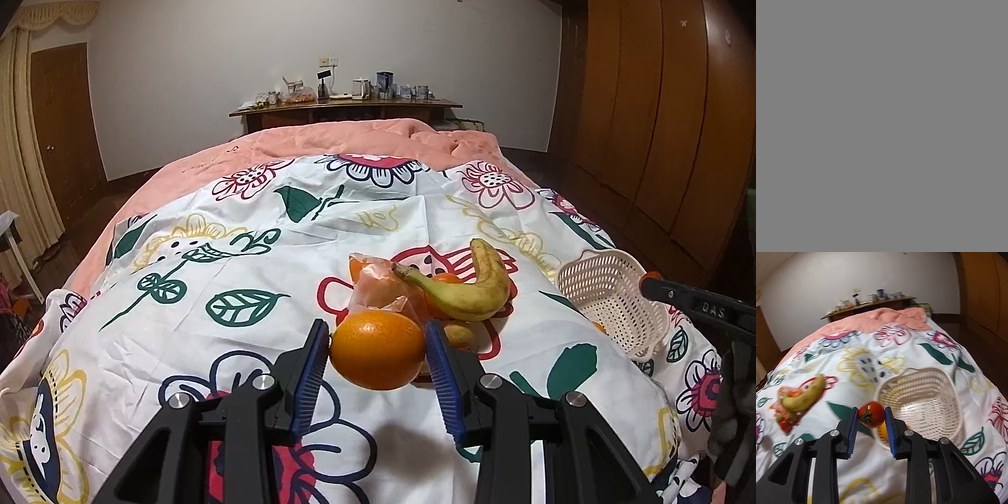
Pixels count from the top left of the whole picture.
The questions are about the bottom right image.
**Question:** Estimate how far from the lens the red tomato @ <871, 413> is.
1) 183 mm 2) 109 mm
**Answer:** 2) 109 mm

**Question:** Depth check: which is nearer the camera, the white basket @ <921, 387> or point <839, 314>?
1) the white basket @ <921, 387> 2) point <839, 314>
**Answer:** 1) the white basket @ <921, 387>

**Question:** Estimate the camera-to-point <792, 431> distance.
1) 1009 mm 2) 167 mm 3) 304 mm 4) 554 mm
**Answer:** 2) 167 mm

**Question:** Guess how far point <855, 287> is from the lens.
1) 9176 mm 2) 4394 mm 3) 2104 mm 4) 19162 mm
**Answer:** 3) 2104 mm

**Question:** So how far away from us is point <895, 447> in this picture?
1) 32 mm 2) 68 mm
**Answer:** 2) 68 mm

